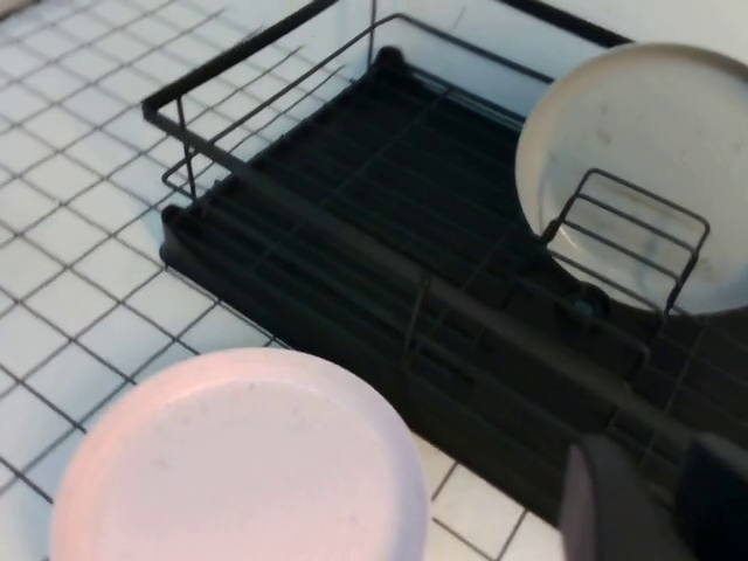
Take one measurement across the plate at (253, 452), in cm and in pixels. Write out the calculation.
Real span ≈ 19.2 cm
Edges: (76, 455), (417, 455)
Span in the image = 417 - 76 = 341 px
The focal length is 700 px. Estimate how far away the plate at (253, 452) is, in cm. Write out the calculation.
Depth = focal length * real span / span in the image = 700 * 19.2 / 341 = 39.4 cm
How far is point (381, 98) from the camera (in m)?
0.675
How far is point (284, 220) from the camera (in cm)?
55.7
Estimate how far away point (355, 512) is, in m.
0.405
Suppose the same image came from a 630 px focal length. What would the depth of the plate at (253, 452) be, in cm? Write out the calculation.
Depth = focal length * real span / span in the image = 630 * 19.2 / 341 = 35.5 cm
